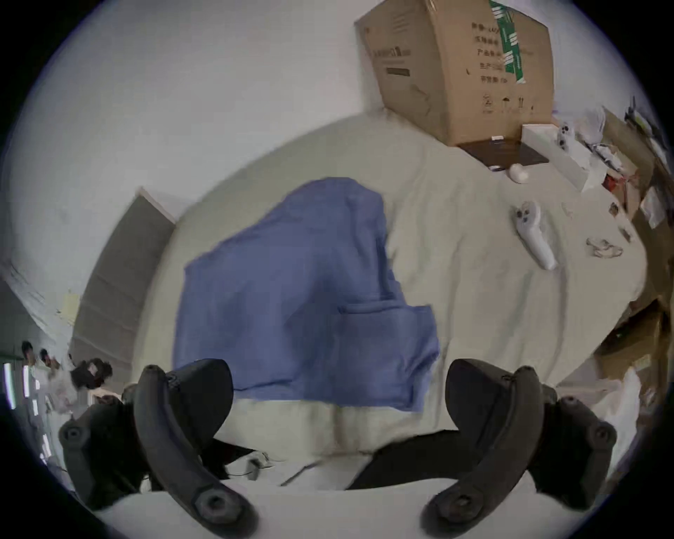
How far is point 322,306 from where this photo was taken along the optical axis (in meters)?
0.338

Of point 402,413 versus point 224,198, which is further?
point 224,198

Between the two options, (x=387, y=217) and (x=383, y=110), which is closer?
(x=387, y=217)

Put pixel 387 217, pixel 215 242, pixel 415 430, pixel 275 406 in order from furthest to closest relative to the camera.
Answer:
1. pixel 215 242
2. pixel 387 217
3. pixel 275 406
4. pixel 415 430

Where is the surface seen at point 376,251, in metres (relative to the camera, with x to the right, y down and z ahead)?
(0.072, -0.034, 0.358)

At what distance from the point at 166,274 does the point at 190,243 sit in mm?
225

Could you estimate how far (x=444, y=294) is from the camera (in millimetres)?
277

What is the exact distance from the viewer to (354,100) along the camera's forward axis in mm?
762

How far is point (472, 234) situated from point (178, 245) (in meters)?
1.320

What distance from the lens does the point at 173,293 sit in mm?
642

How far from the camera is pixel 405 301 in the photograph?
294 millimetres

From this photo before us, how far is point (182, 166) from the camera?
0.827 metres

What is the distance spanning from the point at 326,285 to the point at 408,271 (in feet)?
0.478

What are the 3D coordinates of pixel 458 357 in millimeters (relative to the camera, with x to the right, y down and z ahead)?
(167, 120, 222)

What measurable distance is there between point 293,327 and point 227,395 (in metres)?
0.268

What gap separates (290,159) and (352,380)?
0.883 meters

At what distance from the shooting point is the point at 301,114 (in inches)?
31.11

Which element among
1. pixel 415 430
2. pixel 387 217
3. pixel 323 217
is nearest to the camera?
pixel 415 430

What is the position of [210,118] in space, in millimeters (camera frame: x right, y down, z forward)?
(-643, -768, 681)

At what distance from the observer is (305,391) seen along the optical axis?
27.2 cm

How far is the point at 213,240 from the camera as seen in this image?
0.686 metres

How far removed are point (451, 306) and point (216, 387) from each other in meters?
0.298
